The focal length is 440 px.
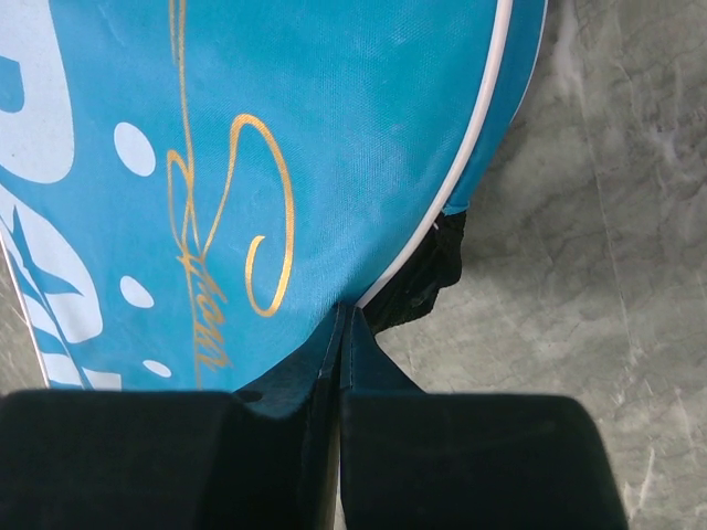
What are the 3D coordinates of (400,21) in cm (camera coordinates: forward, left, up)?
(10.1, -0.9, 5.7)

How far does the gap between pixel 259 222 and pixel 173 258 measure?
0.053m

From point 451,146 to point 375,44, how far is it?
31mm

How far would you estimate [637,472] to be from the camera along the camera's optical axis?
0.157 meters

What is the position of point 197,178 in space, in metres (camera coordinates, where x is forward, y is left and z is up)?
(0.151, 0.058, 0.030)

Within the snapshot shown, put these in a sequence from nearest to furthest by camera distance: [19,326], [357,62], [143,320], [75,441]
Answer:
1. [75,441]
2. [357,62]
3. [143,320]
4. [19,326]

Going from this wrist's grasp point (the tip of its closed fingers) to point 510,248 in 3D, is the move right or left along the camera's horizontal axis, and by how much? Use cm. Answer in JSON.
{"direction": "right", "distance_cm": 5.3}

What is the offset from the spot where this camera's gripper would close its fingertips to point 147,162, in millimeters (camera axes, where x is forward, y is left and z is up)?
(9, 74, 55)

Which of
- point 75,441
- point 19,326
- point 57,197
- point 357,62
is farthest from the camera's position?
point 19,326

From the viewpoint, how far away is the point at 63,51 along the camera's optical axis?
0.148m

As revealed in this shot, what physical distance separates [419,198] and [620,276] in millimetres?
64

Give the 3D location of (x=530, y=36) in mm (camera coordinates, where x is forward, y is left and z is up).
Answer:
(101, -39, 53)

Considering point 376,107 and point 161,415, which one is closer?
point 161,415

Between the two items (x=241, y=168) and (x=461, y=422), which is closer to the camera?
(x=461, y=422)

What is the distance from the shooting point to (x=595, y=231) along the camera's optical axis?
12.3cm

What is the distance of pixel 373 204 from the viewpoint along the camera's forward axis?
0.124 meters

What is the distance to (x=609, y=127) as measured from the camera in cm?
11.0

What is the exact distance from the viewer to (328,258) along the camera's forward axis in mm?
139

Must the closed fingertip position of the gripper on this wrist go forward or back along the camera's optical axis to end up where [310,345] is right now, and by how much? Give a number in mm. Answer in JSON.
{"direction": "back", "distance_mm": 43}

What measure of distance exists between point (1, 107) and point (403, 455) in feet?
0.702

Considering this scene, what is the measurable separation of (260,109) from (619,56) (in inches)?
3.73

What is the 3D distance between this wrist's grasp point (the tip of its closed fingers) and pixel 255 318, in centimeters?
4.2

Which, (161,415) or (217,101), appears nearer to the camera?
(161,415)

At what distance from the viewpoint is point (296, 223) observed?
140 millimetres

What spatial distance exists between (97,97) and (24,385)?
0.418 metres

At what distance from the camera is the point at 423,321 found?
16.8cm

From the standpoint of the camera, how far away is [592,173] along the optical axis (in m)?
0.117
